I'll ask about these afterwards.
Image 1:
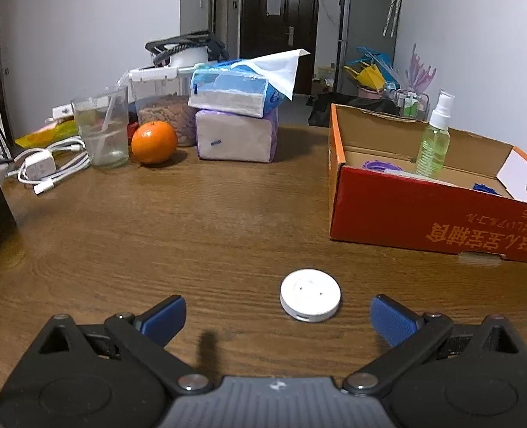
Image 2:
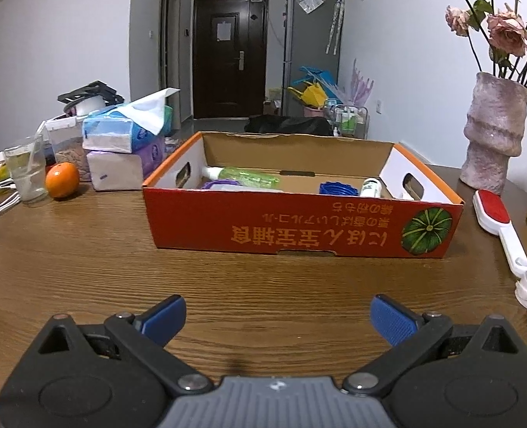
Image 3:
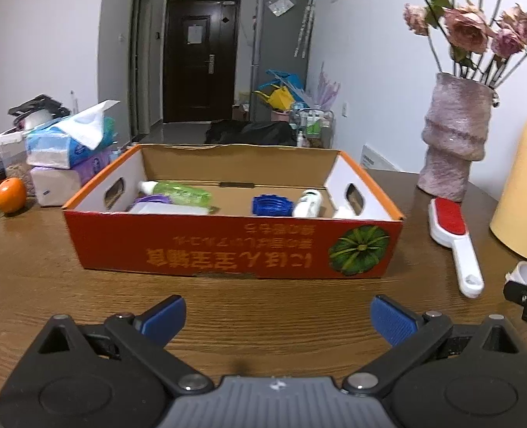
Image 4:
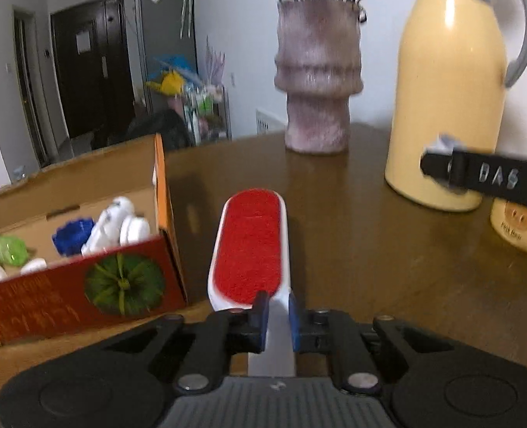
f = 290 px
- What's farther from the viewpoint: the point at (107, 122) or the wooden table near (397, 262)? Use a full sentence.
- Between the point at (107, 122) and the wooden table near (397, 262), the object deeper in the scene is the point at (107, 122).
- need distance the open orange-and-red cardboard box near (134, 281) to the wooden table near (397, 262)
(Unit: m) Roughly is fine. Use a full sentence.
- The Euclidean distance from the open orange-and-red cardboard box near (134, 281) to the wooden table near (397, 262) measures 0.21m.
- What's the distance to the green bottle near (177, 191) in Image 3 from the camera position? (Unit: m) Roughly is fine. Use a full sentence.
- The camera is separated from the green bottle near (177, 191) in Image 3 by 0.38m.
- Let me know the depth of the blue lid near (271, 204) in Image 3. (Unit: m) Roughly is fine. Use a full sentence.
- The blue lid near (271, 204) in Image 3 has a depth from the camera of 0.38m.
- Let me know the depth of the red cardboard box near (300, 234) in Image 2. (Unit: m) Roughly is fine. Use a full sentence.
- The red cardboard box near (300, 234) in Image 2 has a depth from the camera of 0.28m.
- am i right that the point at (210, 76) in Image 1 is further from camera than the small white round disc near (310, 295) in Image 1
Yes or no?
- yes
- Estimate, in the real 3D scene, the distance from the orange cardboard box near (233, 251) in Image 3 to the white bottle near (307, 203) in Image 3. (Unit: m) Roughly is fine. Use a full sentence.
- A straight line from the orange cardboard box near (233, 251) in Image 3 to the white bottle near (307, 203) in Image 3 would be 0.14m long.
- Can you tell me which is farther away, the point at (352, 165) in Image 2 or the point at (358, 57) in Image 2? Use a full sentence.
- Between the point at (352, 165) in Image 2 and the point at (358, 57) in Image 2, the object deeper in the scene is the point at (358, 57) in Image 2.
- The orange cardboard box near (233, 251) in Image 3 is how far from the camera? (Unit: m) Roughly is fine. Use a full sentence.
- The distance from the camera to the orange cardboard box near (233, 251) in Image 3 is 0.26m.
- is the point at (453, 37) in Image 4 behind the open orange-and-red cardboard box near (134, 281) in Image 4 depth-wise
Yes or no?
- yes
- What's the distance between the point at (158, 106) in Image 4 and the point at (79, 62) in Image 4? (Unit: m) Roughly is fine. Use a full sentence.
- From the point at (158, 106) in Image 4 to the point at (79, 62) in Image 4 it is 2.20m.
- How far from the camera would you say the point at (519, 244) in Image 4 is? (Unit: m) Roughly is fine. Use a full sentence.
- From where the picture was taken, the point at (519, 244) in Image 4 is about 0.22m away.
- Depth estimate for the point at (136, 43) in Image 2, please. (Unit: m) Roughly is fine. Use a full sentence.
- The camera depth at the point at (136, 43) in Image 2 is 2.26m.
